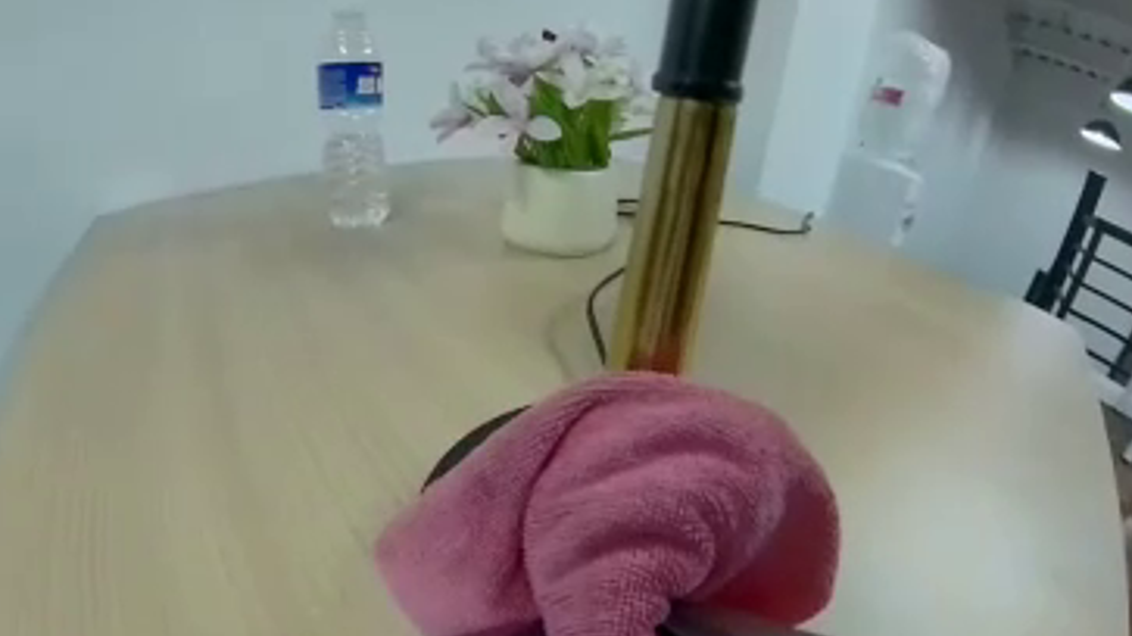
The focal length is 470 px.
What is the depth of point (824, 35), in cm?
104.0
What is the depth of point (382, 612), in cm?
13.5
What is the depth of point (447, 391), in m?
0.235
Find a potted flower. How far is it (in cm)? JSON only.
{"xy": [556, 98], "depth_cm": 34.0}
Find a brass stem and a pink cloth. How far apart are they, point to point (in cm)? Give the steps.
Brass stem: at (693, 132), depth: about 8.3 cm
Pink cloth: at (631, 497), depth: about 9.9 cm
Offset across the image: about 7.4 cm
Depth offset = 9.9 - 8.3 = 1.6 cm
Distance = sqrt(offset across the image^2 + depth offset^2) = sqrt(7.4^2 + 1.6^2) = 7.6 cm
